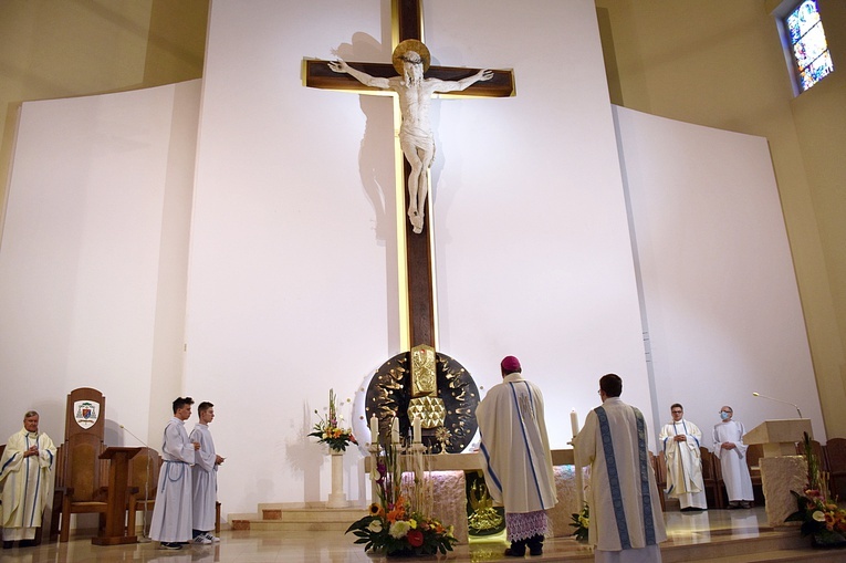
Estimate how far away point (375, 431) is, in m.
5.570
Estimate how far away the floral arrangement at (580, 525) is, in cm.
514.5
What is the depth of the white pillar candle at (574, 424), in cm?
534.4
